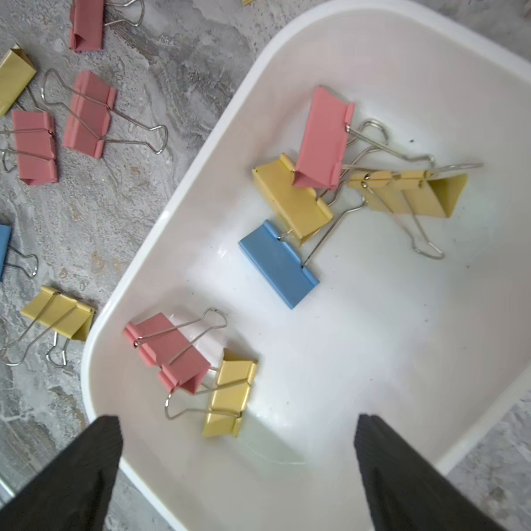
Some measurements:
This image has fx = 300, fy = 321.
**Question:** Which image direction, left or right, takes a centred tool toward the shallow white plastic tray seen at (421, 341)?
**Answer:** right

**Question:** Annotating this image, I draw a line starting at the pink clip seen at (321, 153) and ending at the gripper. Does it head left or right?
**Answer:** left

